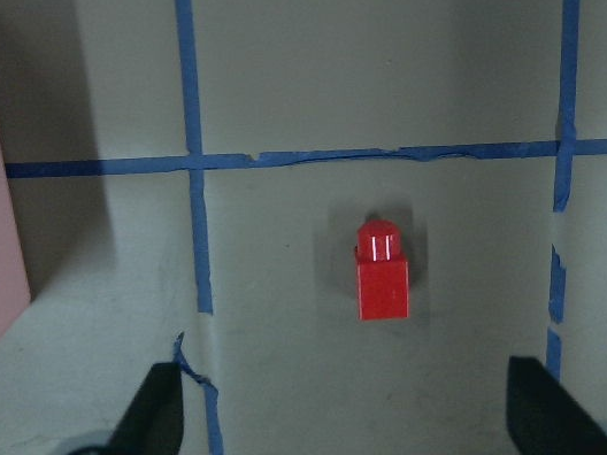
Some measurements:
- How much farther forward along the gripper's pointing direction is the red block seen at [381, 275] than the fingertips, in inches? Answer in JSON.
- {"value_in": 6.4}
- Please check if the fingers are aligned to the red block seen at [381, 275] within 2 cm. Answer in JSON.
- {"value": false}
